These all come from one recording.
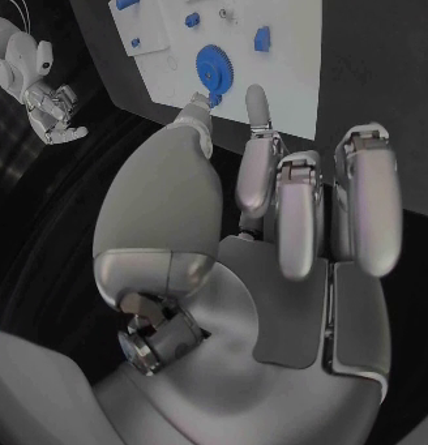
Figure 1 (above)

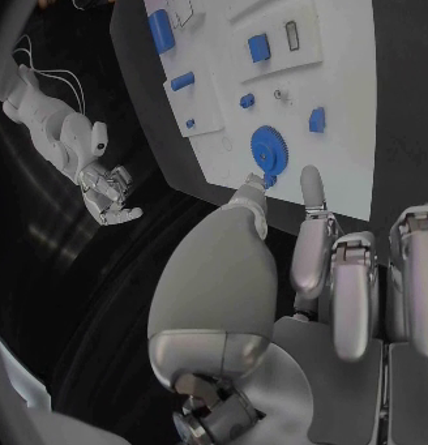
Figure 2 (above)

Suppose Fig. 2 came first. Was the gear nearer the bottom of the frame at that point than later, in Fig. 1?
Yes.
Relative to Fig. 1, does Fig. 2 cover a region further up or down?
Up.
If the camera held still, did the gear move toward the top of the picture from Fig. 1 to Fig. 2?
No.
